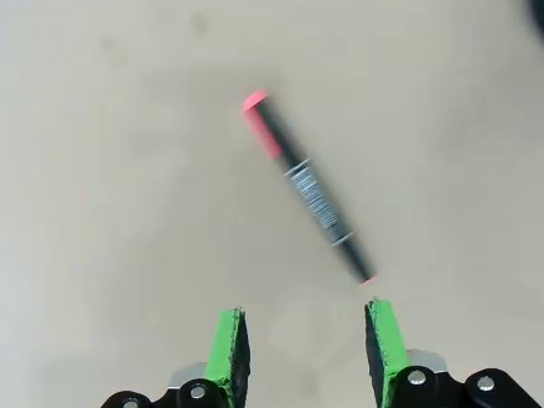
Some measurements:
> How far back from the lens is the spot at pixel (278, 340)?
295 mm
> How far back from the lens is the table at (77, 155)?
270 mm
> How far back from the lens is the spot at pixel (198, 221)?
276 mm
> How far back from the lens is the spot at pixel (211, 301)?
290 mm
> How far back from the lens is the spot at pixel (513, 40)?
235 mm
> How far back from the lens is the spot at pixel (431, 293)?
281 mm
